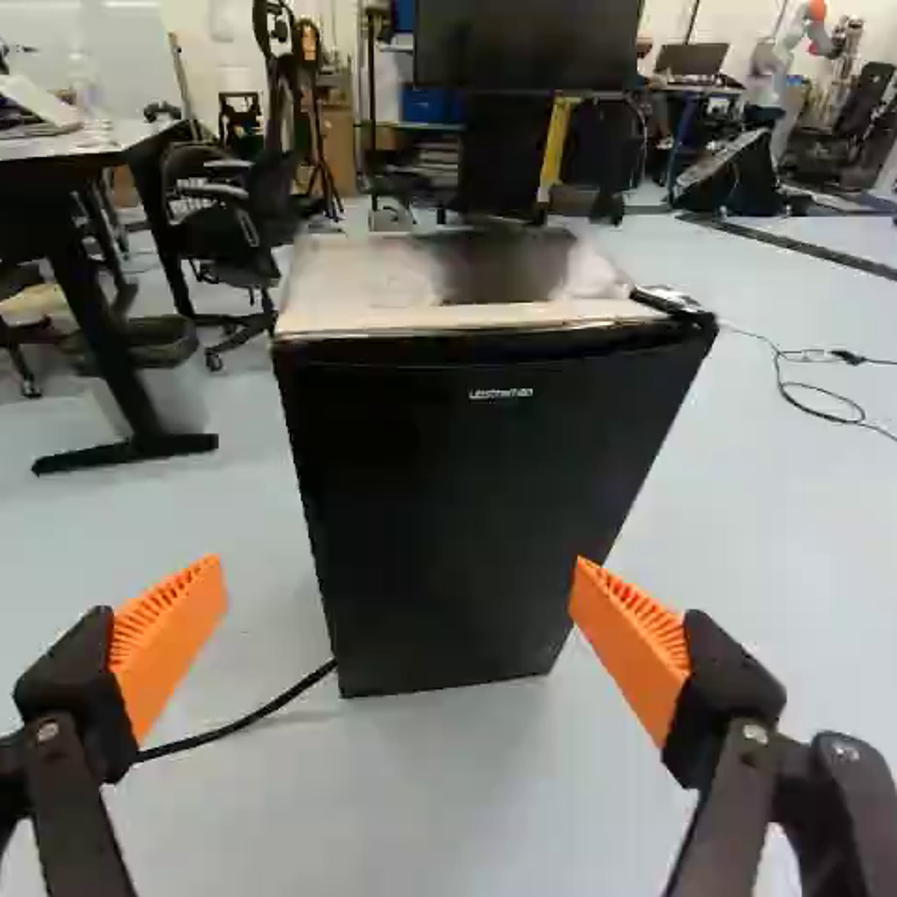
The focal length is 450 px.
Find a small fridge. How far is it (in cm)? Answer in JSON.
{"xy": [484, 384], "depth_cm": 47.3}
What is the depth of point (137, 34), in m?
2.83
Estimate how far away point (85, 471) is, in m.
1.44
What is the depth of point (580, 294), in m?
0.53
